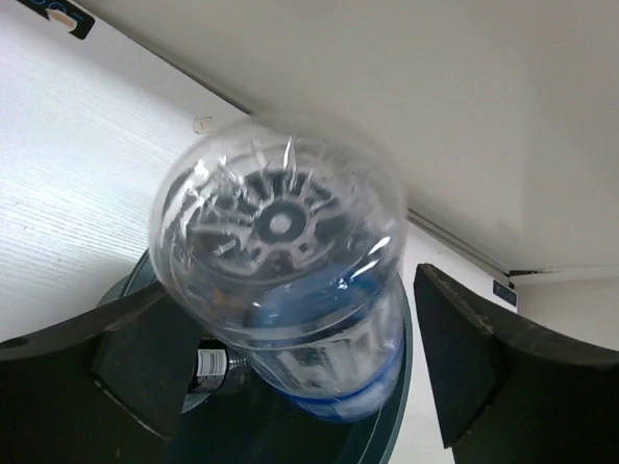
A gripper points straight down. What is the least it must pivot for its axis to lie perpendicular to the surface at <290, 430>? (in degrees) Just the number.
63
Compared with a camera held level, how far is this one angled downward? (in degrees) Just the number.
51
